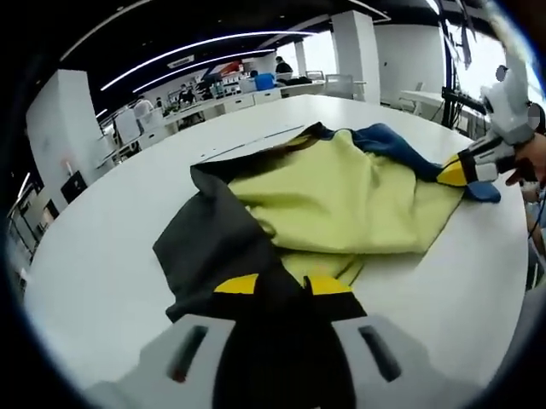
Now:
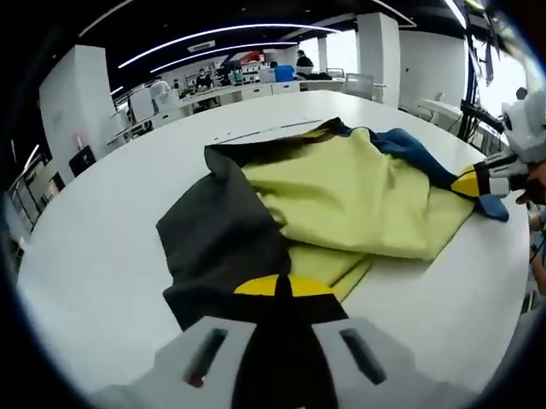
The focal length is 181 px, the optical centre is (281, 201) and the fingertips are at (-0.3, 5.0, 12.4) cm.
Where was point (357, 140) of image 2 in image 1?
[340, 143]
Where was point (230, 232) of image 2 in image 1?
[222, 247]
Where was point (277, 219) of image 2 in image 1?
[267, 230]
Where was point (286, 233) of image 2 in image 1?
[277, 242]
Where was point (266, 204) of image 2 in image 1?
[256, 216]
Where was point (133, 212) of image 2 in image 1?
[128, 236]
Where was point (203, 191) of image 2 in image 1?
[192, 211]
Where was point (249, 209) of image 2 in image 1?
[239, 223]
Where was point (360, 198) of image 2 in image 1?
[345, 201]
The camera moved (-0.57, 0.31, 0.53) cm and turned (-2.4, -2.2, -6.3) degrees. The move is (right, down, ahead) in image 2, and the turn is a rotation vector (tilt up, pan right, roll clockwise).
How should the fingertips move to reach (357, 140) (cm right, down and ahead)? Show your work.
In image 1: (340, 143)
Lens distortion: small
Corrected for the turn = (340, 143) rotated by (2.4, 2.2, 6.3) degrees = (355, 141)
Shift in x = 355 - 357 = -2 px, too small to triangulate
Depth ≈ 25.9 cm
Right of the camera ≈ 12.3 cm
Down from the camera ≈ -9.8 cm
Offset = (right, down, depth) - fingertips = (12.3, -9.8, 25.9) - (-0.3, 5.0, 12.4) = (12.6, -14.8, 13.5) cm
Would closing now pinch that exact spot? no
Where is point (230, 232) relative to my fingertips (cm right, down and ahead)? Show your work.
In image 1: (222, 247)
Lens distortion: small
Corrected for the turn = (222, 247) rotated by (2.4, 2.2, 6.3) degrees = (226, 232)
Shift in x = 226 - 230 = -4 px, too small to triangulate
Depth ≈ 14.2 cm
Right of the camera = (x - centre x) * depth / focal length = (230 - 281) * 14.2 / 181 = -4.0 cm
Down from the camera = (y - centre y) * depth / focal length = (232 - 201) * 14.2 / 181 = 2.4 cm
Offset = (right, down, depth) - fingertips = (-4.0, 2.4, 14.2) - (-0.3, 5.0, 12.4) = (-3.7, -2.6, 1.8) cm
Would closing now pinch that exact spot? no
